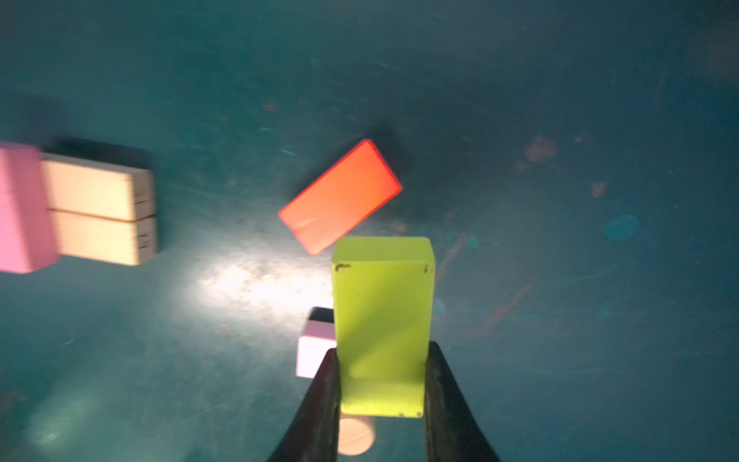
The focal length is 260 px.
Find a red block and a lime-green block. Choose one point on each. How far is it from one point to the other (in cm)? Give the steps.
Red block: pixel (358, 185), depth ≈ 13.1 cm
Lime-green block: pixel (383, 270), depth ≈ 7.0 cm
Difference in the image plane ≈ 2.9 cm
Depth difference = 13.1 - 7.0 = 6.1 cm
Straight-line distance = √(difference in the image plane² + depth difference²) = √(2.9² + 6.1²) = 6.8 cm
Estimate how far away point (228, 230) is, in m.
0.155
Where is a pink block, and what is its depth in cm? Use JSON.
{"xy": [316, 340], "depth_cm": 15.6}
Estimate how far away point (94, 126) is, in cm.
14.1
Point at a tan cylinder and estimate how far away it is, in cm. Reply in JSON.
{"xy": [355, 426], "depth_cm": 15.5}
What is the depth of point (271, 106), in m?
0.137
